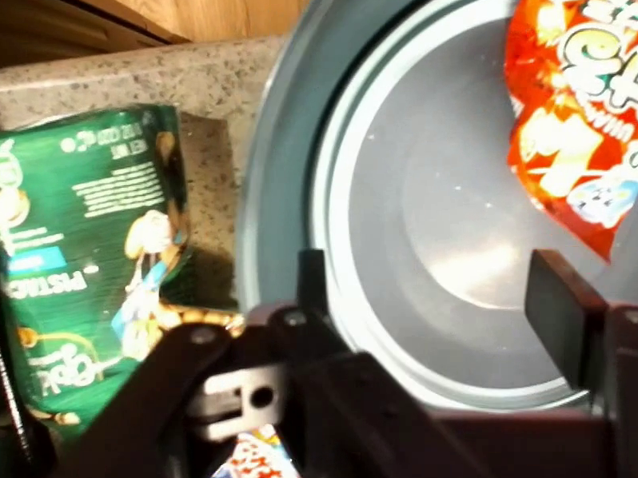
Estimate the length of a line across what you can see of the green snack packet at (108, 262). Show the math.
Real span ≈ 8.9 cm
Endpoints: (4, 296), (187, 237)
Span in the image = √((187 − 4)² + (296 − 237)²) = 192 px
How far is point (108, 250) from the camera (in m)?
0.261
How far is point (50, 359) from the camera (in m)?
0.279
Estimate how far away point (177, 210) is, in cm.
26.4
